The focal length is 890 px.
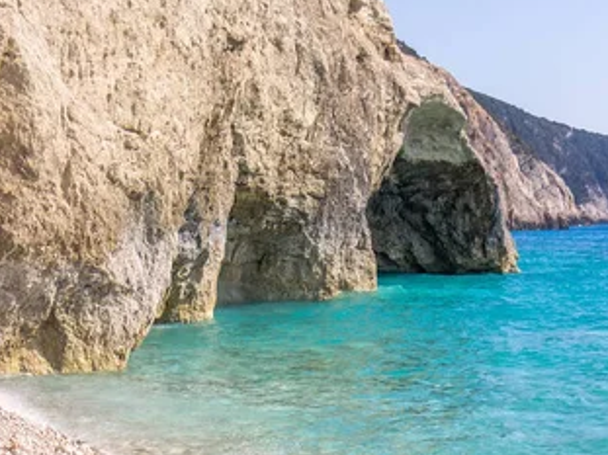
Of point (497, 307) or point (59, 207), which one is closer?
point (59, 207)

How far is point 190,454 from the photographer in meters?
8.58

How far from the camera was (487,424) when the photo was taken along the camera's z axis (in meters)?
10.1

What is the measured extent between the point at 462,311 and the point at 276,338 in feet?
23.7

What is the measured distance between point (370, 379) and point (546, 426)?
11.1 ft

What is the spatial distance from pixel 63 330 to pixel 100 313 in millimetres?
637

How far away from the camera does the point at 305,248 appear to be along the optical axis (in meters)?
25.8

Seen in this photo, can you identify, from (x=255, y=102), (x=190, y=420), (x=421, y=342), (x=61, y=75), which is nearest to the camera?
(x=190, y=420)

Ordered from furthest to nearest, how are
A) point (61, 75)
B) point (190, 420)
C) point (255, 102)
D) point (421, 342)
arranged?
point (255, 102)
point (421, 342)
point (61, 75)
point (190, 420)

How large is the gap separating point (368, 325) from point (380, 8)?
1415cm

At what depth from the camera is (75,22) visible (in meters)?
12.5

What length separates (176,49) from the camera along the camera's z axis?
15575mm

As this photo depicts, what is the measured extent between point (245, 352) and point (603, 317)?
34.5 feet

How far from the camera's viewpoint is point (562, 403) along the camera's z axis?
1134 centimetres

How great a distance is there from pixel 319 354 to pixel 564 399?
4898mm

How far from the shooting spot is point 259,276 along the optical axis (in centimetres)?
2588

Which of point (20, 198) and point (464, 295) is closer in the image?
point (20, 198)

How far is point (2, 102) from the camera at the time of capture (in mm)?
10547

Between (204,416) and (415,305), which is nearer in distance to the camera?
(204,416)

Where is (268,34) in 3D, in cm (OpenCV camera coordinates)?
(-79, -452, 2128)

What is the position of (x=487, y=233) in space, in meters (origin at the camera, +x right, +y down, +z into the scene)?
(7.87, 0.24, 37.63)

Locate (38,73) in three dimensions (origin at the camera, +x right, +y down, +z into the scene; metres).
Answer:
(-3.11, -1.81, 11.04)

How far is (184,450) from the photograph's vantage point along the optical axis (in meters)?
8.70
